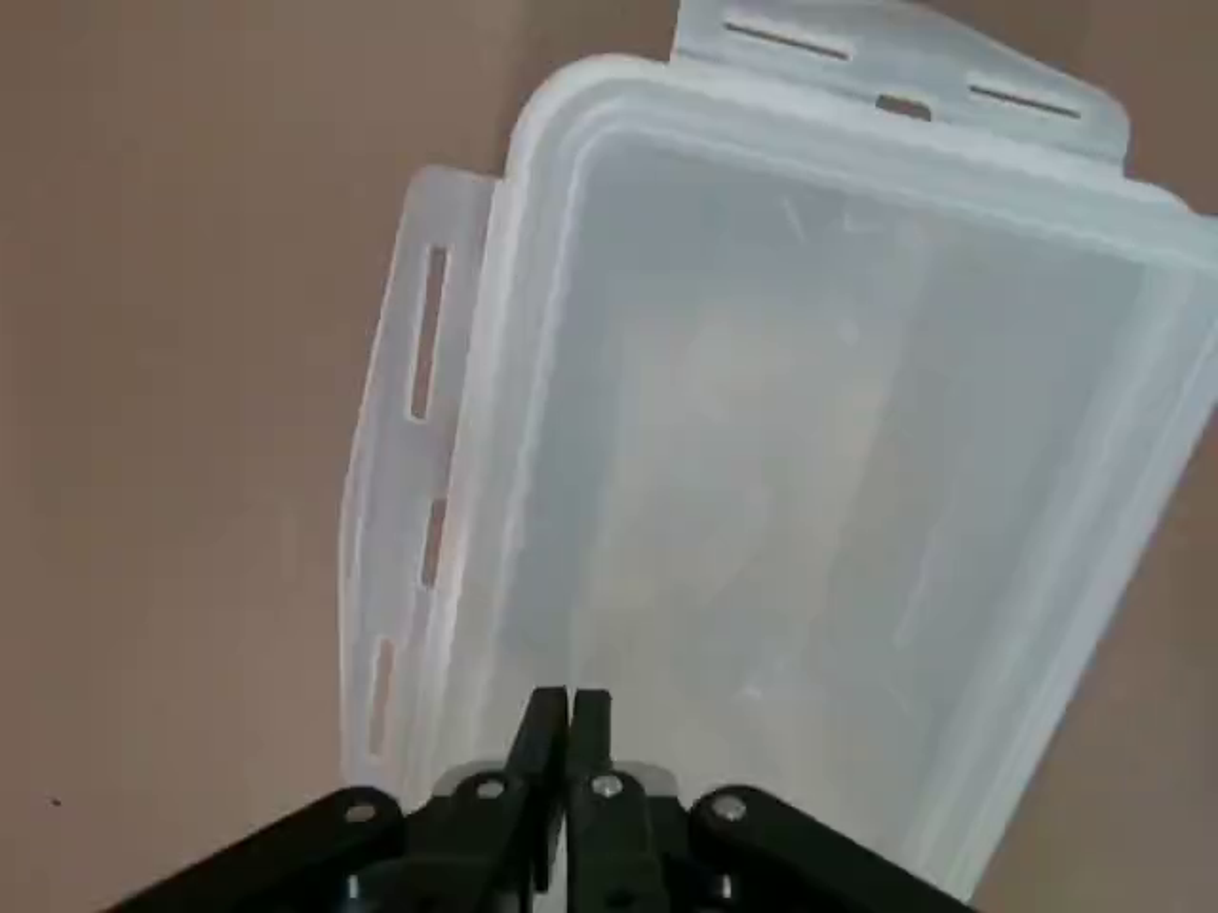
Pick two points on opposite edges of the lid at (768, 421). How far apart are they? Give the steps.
Real size ≈ 30.0 cm
Endpoints: (373, 354), (1172, 491)
Apparent size = √((1172 − 373)² + (491 − 354)²) = 811 px
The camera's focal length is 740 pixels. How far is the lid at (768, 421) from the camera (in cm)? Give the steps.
Distance from the camera = focal length × real size / apparent size = 740 × 30.0 / 811 = 27.4 cm
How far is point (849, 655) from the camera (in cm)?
30.9
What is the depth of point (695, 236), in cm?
24.1
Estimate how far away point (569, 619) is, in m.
0.297
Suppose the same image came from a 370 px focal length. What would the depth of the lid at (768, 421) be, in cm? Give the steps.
Distance from the camera = focal length × real size / apparent size = 370 × 30.0 / 811 = 13.7 cm
